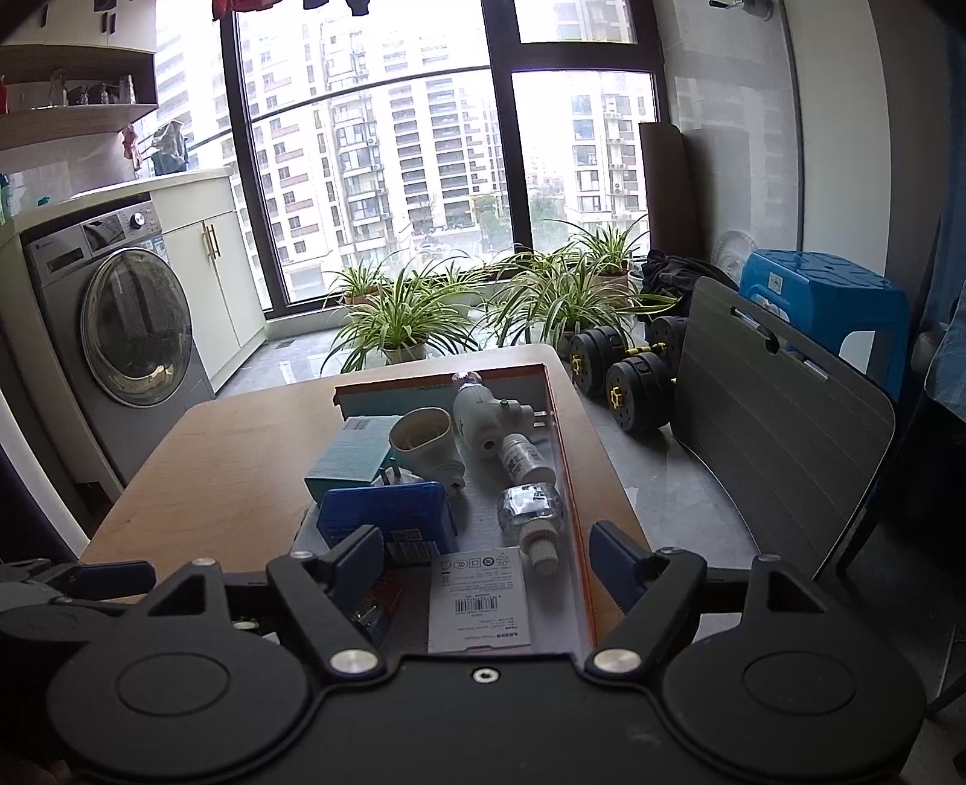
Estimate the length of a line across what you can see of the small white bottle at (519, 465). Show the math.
Real size ≈ 3.0 cm
Opposite edges: (507, 472), (541, 455)
Size in the image = √((541 − 507)² + (472 − 455)²) = 38 px
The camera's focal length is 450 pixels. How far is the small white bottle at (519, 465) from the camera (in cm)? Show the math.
Depth = focal length × real size ÷ size in the image = 450 × 3.0 ÷ 38 = 35.5 cm
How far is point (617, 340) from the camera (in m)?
1.109
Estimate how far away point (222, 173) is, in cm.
149.3
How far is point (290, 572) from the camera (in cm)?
8.1
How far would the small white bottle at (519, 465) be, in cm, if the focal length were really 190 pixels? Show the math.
Depth = focal length × real size ÷ size in the image = 190 × 3.0 ÷ 38 = 15.0 cm
